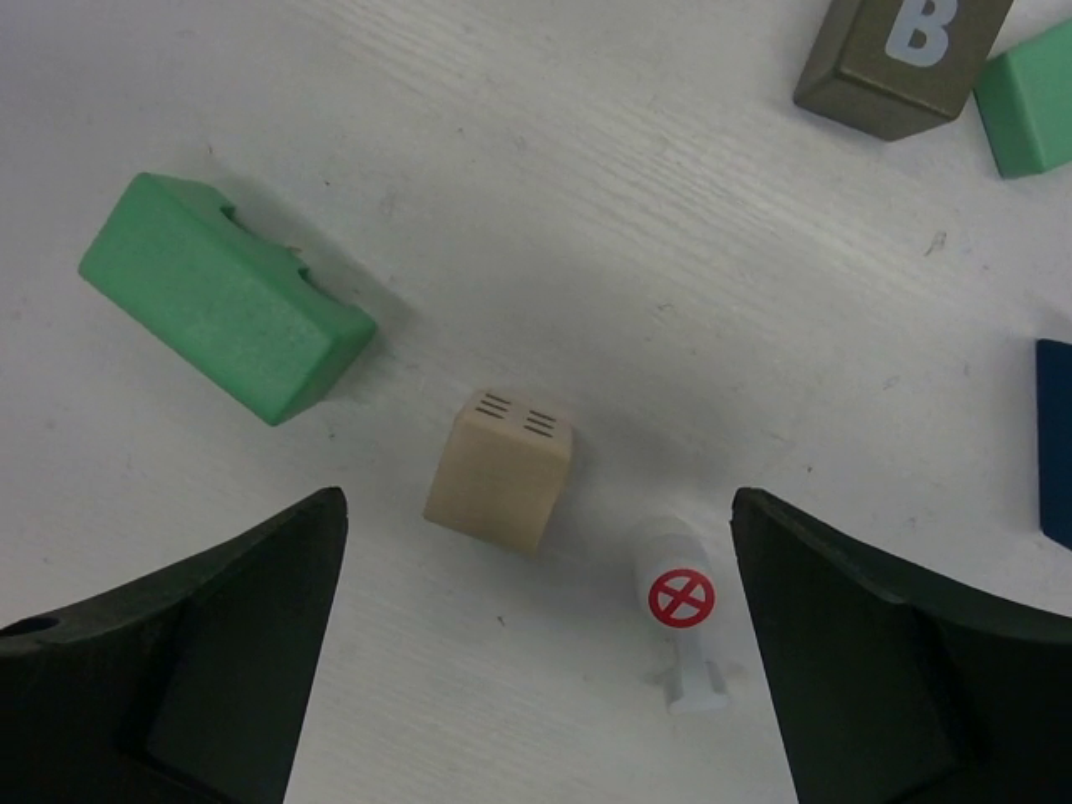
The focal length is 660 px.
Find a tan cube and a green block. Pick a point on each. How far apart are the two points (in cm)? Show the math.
Tan cube: pixel (505, 468), depth: about 15.7 cm
Green block: pixel (218, 292), depth: about 15.3 cm
Difference across the image: about 7.8 cm
Depth difference = 15.7 - 15.3 = 0.4 cm
Straight-line distance = sqrt(difference across the image^2 + depth difference^2) = sqrt(7.8^2 + 0.4^2) = 7.8 cm
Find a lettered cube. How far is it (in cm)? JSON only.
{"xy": [895, 66], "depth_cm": 13.6}
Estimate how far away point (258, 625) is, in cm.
10.4
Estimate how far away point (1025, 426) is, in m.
0.178
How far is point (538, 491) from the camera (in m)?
0.157
